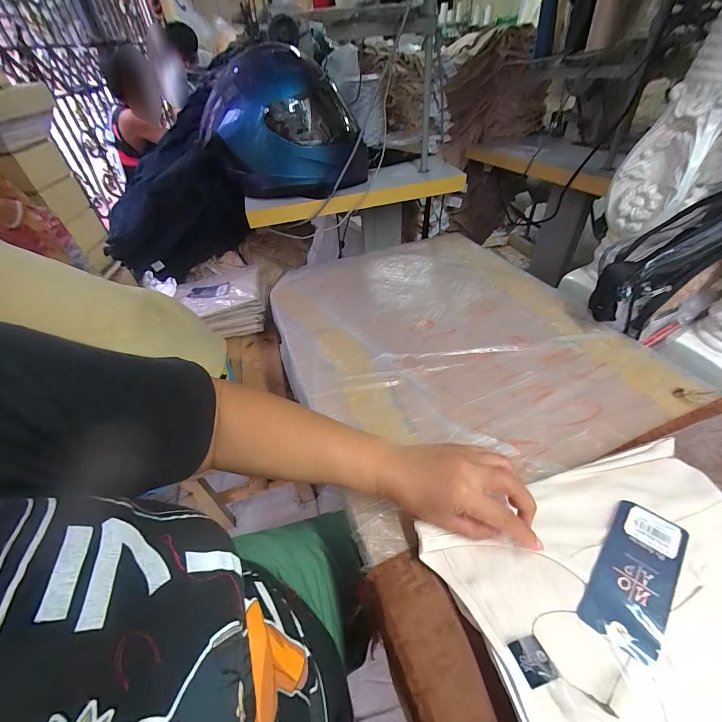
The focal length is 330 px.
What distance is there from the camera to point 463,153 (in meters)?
1.148

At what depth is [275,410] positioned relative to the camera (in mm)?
311

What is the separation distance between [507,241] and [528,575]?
6.740 ft

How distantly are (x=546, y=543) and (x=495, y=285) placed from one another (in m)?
0.458

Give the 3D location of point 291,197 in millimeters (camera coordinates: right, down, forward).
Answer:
(-158, -374, 755)

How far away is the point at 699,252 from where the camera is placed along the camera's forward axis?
1.436 feet

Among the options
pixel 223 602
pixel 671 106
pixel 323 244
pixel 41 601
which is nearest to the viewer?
pixel 41 601

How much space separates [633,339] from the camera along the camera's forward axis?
50.3 cm

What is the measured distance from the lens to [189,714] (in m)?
0.149

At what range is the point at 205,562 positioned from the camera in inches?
7.58

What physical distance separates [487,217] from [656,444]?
3.911 ft

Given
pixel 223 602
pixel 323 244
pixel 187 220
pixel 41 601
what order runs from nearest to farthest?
pixel 41 601
pixel 223 602
pixel 187 220
pixel 323 244

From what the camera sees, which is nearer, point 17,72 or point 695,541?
point 695,541

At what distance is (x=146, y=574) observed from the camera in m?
0.165

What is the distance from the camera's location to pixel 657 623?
239 millimetres

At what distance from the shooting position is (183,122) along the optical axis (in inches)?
37.26

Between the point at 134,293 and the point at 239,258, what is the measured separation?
0.453 metres

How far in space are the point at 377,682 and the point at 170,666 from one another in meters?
0.837

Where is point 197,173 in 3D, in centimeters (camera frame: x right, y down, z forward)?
(-40.8, -46.6, 82.4)

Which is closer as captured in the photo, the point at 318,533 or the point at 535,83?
the point at 318,533

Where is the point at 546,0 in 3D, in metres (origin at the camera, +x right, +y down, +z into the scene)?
(0.389, -0.756, 0.692)

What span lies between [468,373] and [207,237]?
2.856 feet

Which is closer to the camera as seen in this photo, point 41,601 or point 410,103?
point 41,601
